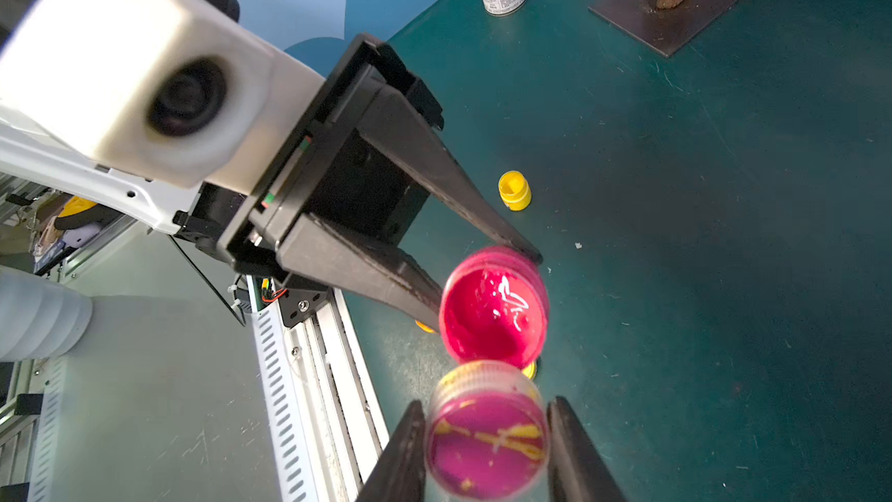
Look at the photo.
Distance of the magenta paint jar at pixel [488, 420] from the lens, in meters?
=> About 0.082 meters
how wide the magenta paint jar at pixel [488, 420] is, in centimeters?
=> About 2.9 centimeters
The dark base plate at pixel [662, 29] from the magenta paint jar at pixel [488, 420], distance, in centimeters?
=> About 50.1 centimeters
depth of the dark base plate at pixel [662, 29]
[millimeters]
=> About 435 millimeters
